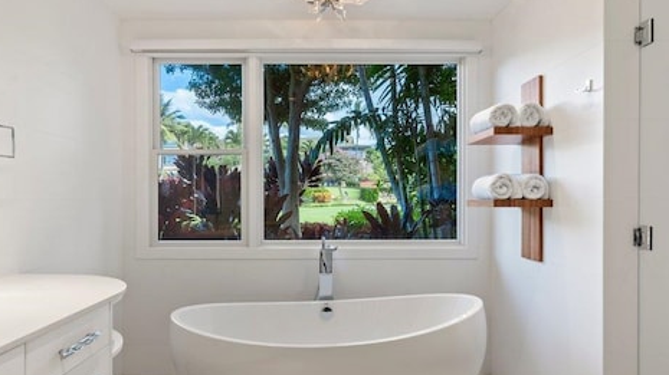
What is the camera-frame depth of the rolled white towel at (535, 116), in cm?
259.8
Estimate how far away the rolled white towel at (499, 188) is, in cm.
261.5
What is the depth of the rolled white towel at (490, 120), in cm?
261.1
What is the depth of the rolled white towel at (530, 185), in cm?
259.2
